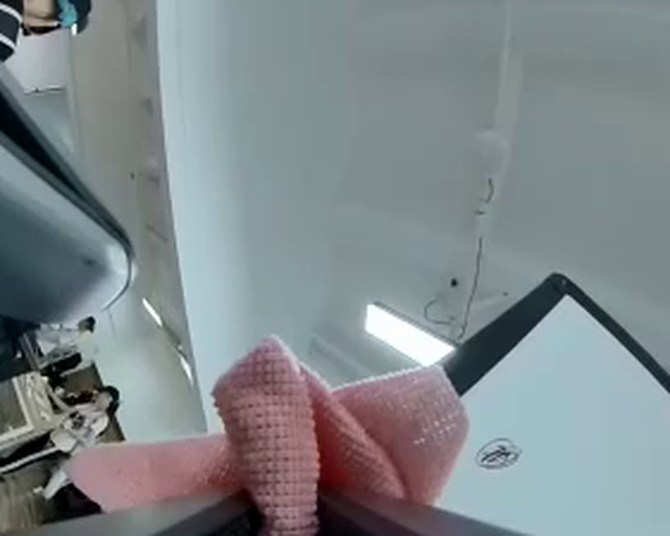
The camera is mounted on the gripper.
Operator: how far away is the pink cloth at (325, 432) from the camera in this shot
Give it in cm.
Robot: 10.0
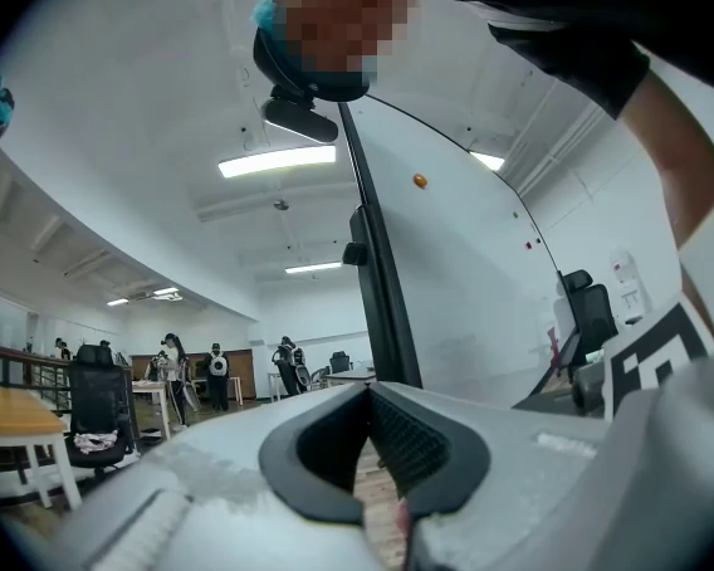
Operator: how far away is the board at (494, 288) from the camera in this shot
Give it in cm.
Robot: 32.0
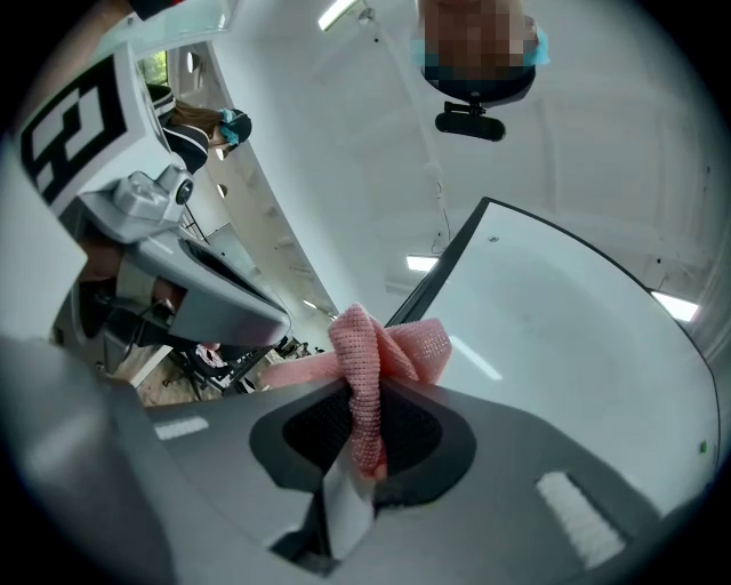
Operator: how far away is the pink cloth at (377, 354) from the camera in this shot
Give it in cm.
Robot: 9.7
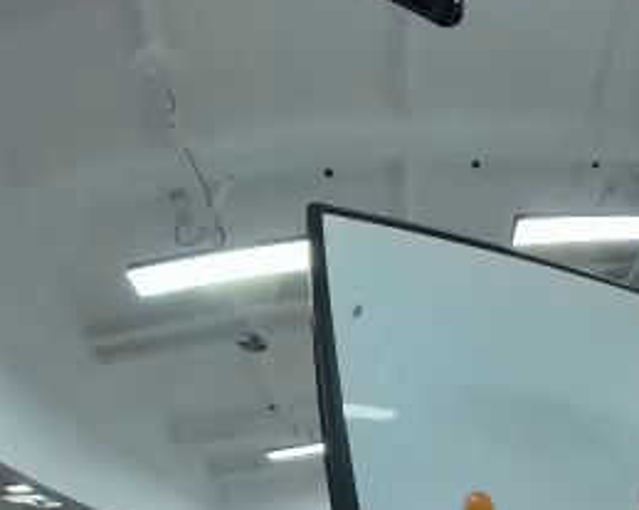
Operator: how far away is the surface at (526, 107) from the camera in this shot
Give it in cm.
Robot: 245.5
